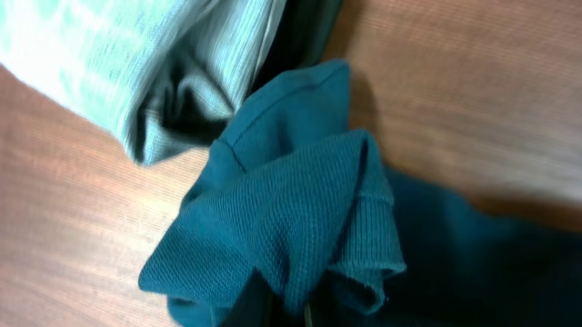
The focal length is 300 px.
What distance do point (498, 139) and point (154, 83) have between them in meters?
0.23

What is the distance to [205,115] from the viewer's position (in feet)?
0.56

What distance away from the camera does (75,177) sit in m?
0.27

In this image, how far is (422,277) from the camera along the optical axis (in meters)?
0.23

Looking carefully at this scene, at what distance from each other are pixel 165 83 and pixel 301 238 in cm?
11.5

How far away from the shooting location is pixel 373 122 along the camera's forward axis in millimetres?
223

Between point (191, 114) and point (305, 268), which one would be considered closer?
point (305, 268)

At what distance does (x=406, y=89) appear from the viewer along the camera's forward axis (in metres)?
0.22

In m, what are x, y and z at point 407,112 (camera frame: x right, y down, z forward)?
(0.087, -0.039, 0.219)

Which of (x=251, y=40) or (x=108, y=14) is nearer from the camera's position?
(x=108, y=14)

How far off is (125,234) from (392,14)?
0.29 meters

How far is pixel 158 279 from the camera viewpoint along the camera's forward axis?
0.09 metres

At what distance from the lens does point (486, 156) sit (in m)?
0.22

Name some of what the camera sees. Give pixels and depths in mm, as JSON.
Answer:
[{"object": "pale blue ribbed garment", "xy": [110, 64], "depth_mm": 136}]

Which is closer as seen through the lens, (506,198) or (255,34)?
(255,34)

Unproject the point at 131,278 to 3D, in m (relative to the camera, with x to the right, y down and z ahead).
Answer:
(-0.153, 0.109, 0.280)

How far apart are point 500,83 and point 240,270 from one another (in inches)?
8.68

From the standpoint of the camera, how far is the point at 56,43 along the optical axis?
0.15m
